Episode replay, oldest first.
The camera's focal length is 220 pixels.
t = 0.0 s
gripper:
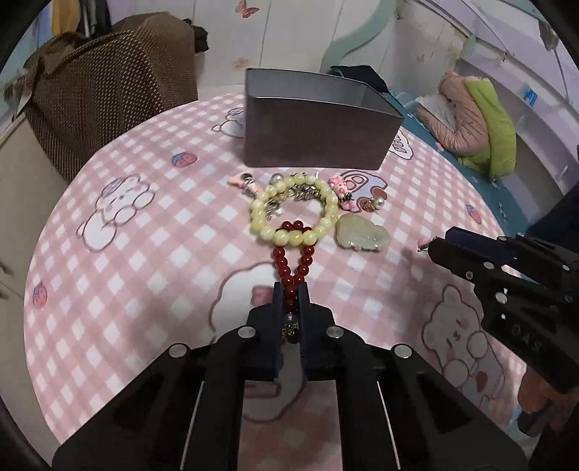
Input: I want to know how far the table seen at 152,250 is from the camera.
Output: ~13.2 centimetres.
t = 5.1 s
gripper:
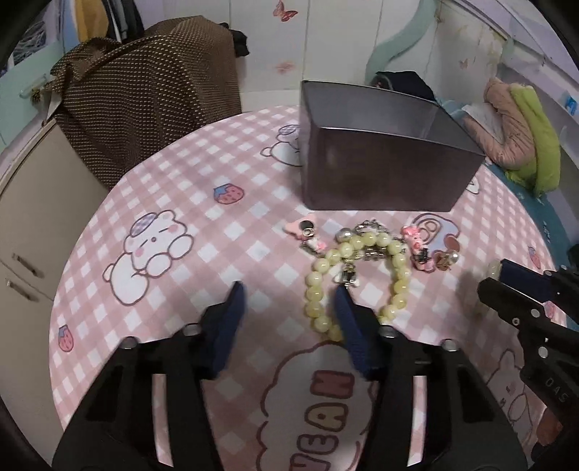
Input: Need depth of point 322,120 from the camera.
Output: ~19.4 centimetres.
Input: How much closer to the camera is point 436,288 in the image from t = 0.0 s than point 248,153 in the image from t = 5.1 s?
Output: 5.5 centimetres.
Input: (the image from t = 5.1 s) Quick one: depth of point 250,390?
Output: ~9.4 centimetres.
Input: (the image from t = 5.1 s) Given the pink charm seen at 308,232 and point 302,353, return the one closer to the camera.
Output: Point 302,353.
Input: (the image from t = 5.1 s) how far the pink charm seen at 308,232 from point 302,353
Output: ~7.7 centimetres.
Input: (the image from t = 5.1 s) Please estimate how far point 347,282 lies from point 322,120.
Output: ~15.3 centimetres.
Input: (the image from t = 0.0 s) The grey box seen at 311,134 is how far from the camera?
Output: ~17.2 centimetres.
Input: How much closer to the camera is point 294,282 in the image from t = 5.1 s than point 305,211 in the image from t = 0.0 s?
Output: 4.0 centimetres.
